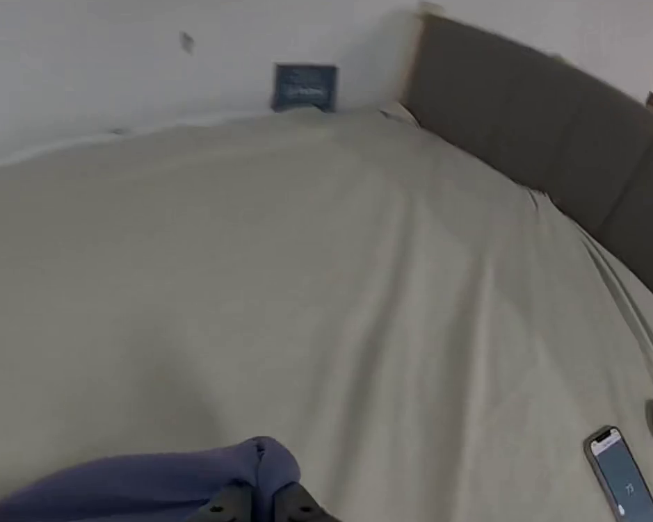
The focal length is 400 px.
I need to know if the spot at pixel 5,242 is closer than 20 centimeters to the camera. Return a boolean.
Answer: false
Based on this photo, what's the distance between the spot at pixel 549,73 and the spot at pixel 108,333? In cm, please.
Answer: roughly 77.1 centimeters
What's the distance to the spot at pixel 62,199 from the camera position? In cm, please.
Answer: Roughly 37.8 centimeters from the viewpoint.
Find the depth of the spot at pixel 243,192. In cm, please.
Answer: Around 44.8 centimeters.
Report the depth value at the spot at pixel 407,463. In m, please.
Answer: About 0.256 meters from the camera.
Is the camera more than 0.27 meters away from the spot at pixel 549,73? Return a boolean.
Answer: true
